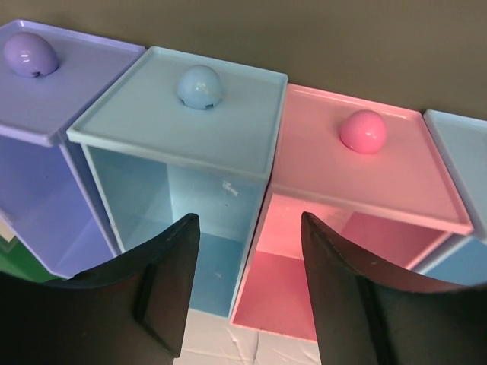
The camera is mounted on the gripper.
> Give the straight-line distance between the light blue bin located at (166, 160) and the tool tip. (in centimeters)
5.9cm
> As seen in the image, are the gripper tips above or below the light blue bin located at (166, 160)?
below
